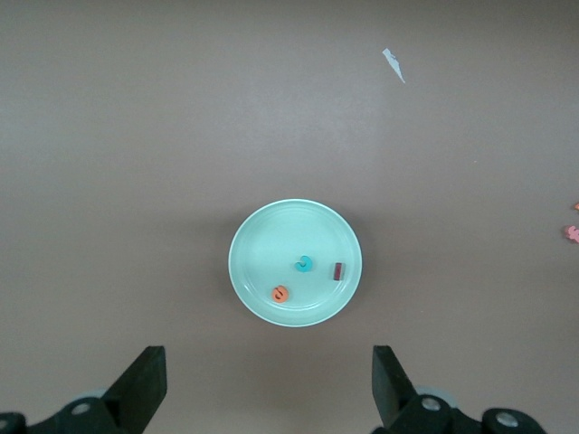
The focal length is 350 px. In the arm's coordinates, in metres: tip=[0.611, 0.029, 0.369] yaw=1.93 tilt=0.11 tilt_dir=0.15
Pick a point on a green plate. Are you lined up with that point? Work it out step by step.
Green plate: at (290, 230)
Where the gripper would land: (291, 213)
Gap right in the image ~ -0.001 m
Gap up in the image ~ -0.025 m
Image right, in the arm's axes = (cos(yaw), sin(yaw)) = (cos(1.93), sin(1.93)) = (-0.352, 0.936)
Image up, in the arm's axes = (-sin(yaw), cos(yaw)) = (-0.936, -0.352)
Move = gap right * image right + gap up * image up = -0.001 * (-0.352, 0.936) + (-0.025) * (-0.936, -0.352) = (0.024, 0.008) m
Goal = tip + move = (0.611, 0.029) + (0.024, 0.008) = (0.635, 0.037) m
Distance to move = sqrt(0.024**2 + 0.008**2) = 0.025 m
Lined up (within 0.02 m)? 0.025 >= 0.02, so no
